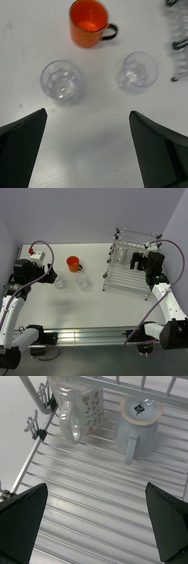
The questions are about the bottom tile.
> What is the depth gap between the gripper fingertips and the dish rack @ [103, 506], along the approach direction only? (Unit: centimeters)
8.5 centimeters.
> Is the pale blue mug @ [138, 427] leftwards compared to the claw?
No.
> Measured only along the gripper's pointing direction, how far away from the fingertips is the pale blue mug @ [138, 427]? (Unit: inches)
5.4 inches.
